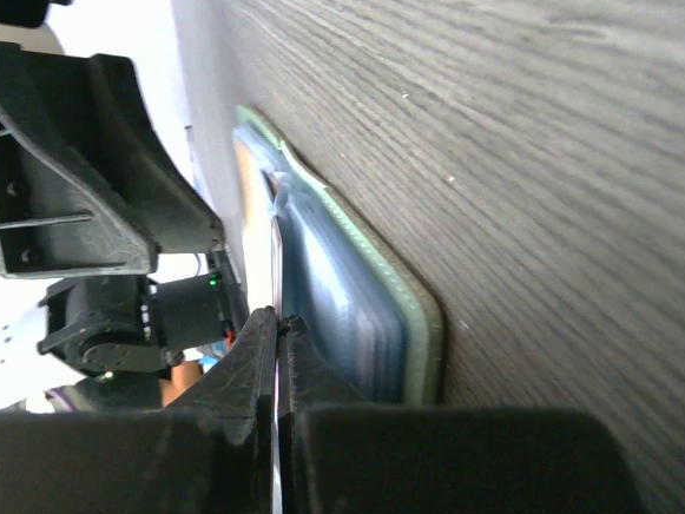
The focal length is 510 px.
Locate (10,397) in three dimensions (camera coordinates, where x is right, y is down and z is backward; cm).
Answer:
(-27.3, 11.6, -39.0)

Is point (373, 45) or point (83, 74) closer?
point (373, 45)

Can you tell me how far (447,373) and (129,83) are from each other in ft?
0.741

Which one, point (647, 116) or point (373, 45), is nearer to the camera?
point (647, 116)

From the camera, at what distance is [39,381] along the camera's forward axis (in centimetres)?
38.8

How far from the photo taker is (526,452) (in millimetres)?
34

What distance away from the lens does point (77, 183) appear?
0.190 metres

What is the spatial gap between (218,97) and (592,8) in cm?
29.2

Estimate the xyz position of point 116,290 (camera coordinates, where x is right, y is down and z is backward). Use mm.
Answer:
(-185, 27, -399)

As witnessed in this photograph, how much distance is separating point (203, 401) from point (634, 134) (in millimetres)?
67

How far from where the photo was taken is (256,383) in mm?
88

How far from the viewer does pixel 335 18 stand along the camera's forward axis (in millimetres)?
113

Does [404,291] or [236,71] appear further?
[236,71]

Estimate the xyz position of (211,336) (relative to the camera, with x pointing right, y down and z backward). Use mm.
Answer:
(-113, 68, -428)

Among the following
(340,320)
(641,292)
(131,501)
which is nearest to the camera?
(131,501)

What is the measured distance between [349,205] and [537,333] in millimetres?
67

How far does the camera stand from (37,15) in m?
0.231

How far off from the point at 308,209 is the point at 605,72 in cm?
9.4

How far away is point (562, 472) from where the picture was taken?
0.033 m

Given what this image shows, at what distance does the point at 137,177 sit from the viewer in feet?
0.754

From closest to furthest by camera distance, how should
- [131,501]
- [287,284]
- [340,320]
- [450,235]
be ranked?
[131,501] < [450,235] < [340,320] < [287,284]

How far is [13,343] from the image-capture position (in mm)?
384

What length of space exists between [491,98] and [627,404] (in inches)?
1.58
